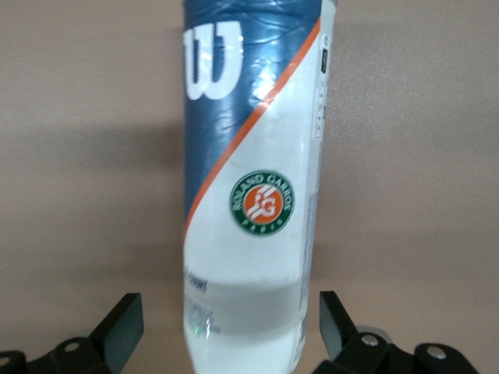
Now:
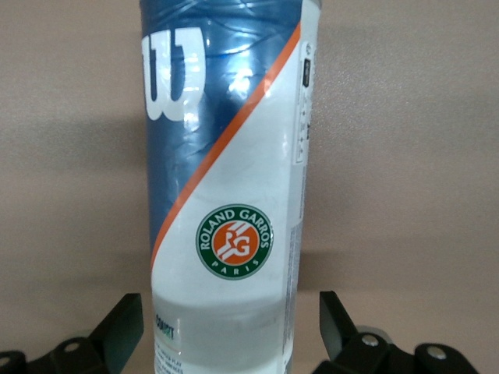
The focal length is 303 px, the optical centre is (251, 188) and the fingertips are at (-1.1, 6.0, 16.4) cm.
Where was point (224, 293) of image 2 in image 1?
[252, 249]
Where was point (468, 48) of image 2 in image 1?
[466, 43]
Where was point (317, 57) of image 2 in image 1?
[331, 50]
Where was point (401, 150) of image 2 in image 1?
[405, 136]
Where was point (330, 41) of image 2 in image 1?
[342, 37]
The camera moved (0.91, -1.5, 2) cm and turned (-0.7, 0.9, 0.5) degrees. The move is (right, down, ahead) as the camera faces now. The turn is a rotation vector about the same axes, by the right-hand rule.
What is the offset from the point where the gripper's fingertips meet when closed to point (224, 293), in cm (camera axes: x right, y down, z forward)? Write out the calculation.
In image 1: (252, 249)
Lens distortion: small
Corrected for the turn = (252, 249) rotated by (0.7, -0.9, -0.5) degrees = (248, 245)
Disparity in y = 245 − 293 = -48 px
Pixels from centre = 245 − 188 = 57 px
Depth = (focal length × move down − pixels from centre × move ahead) ÷ disparity = (303 × (-1.5) − 57 × 2) ÷ (-48) = (-454.5 − 114) ÷ (-48) = -568.5 ÷ (-48) = 11.8 cm
Right of the camera = (x − centre x) × depth ÷ focal length = (224 − 251) × 11.8 ÷ 303 = -1.1 cm
Down from the camera = (y − centre y) × depth ÷ focal length = (293 − 188) × 11.8 ÷ 303 = 4.1 cm
From the fingertips = (right, down, depth) − fingertips = (-1.1, 4.1, 11.8) − (-1.1, 6.0, 16.4) = (0.0, -1.9, -4.6) cm
If I closed now, would that point be between the fingertips? no
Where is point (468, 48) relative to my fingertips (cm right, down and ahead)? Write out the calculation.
In image 1: (466, 43)
Lens distortion: small
Corrected for the turn = (466, 43) rotated by (0.7, -0.9, -0.5) degrees = (459, 38)
Disparity in y = 38 − 48 = -10 px
Pixels from centre = 38 − 188 = -150 px
Depth = (focal length × move down − pixels from centre × move ahead) ÷ disparity = (303 × (-1.5) − (-150) × 2) ÷ (-10) = (-454.5 − (-300)) ÷ (-10) = -154.5 ÷ (-10) = 15.4 cm
Right of the camera ≈ 11.2 cm
Down from the camera ≈ -7.2 cm
From the fingertips = (right, down, depth) − fingertips = (11.2, -7.2, 15.4) − (-1.1, 6.0, 16.4) = (12.3, -13.2, -1.0) cm
If I closed now, would that point be between the fingertips? no
